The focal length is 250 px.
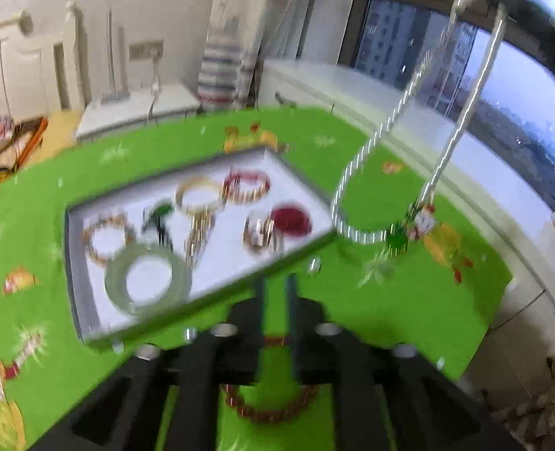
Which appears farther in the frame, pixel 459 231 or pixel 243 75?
pixel 243 75

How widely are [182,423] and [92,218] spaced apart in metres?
0.290

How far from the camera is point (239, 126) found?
1.479 ft

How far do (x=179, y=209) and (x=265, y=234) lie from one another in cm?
10.7

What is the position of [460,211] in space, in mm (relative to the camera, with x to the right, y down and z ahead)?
(352, -24, 385)

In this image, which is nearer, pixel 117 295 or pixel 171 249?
pixel 117 295

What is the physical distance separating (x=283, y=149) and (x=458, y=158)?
0.359 metres

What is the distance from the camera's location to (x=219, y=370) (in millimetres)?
66

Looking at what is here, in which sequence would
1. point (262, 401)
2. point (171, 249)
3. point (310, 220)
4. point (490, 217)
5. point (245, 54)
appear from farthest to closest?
point (245, 54) → point (490, 217) → point (310, 220) → point (171, 249) → point (262, 401)

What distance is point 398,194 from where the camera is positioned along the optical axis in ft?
1.236

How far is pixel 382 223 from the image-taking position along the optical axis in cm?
32.2

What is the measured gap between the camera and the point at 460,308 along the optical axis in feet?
0.792

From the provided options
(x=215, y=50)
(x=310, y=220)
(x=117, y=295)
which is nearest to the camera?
(x=117, y=295)

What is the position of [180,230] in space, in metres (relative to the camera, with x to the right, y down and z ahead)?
(-0.106, 0.006, 0.260)

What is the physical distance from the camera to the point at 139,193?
275 millimetres

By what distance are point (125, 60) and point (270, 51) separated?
2.434ft

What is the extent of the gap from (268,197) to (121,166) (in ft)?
0.770

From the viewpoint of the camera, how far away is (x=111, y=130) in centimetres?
74.2

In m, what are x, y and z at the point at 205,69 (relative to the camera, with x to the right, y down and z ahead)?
(-0.308, -0.669, 0.892)

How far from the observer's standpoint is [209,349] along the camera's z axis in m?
0.069

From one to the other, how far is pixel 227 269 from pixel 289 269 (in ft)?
0.203

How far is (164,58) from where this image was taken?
38.04 inches

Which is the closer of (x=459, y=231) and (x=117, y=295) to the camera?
(x=117, y=295)
